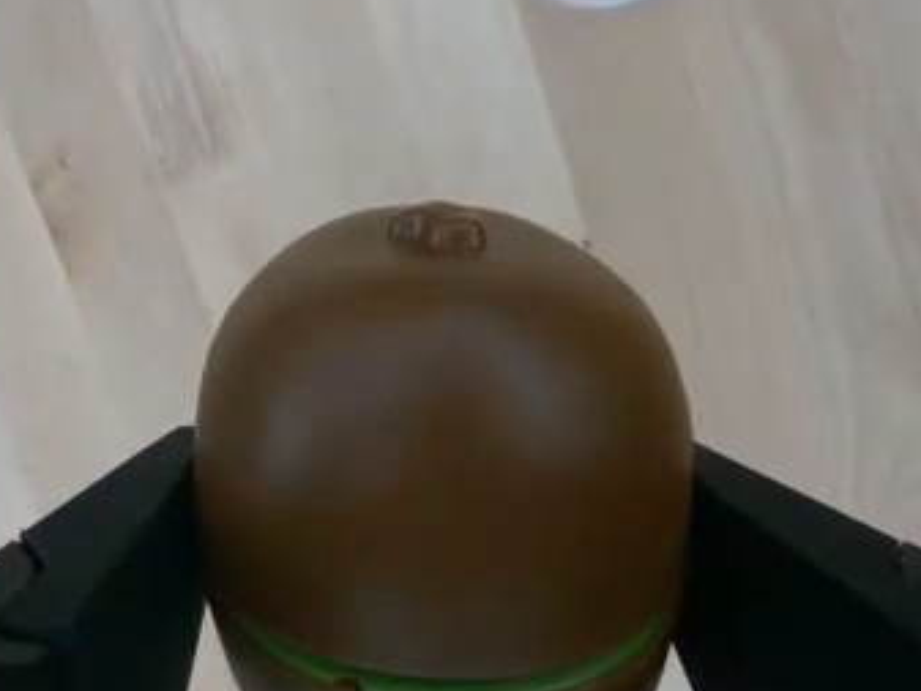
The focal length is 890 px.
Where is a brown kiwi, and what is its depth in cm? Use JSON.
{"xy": [441, 495], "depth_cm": 7.7}
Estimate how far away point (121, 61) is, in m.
0.318
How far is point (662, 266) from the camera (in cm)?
30.4
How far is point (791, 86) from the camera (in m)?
0.287
